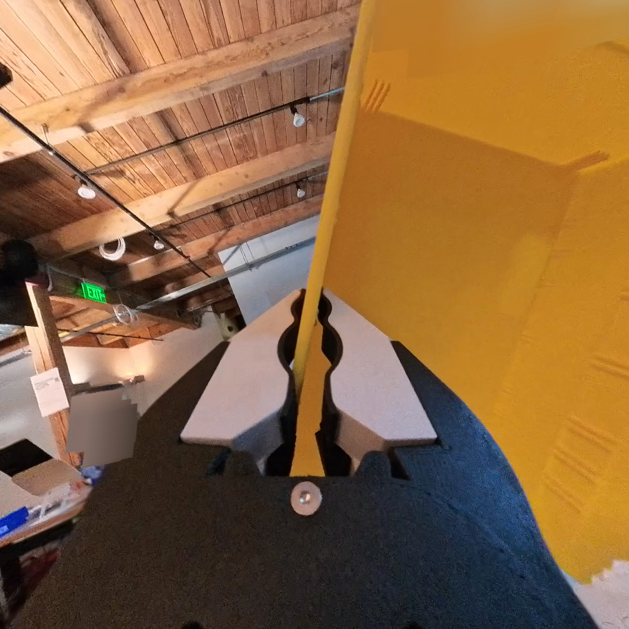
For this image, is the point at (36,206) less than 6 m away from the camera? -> yes
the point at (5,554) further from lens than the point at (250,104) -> no
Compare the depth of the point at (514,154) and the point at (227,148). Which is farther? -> the point at (227,148)
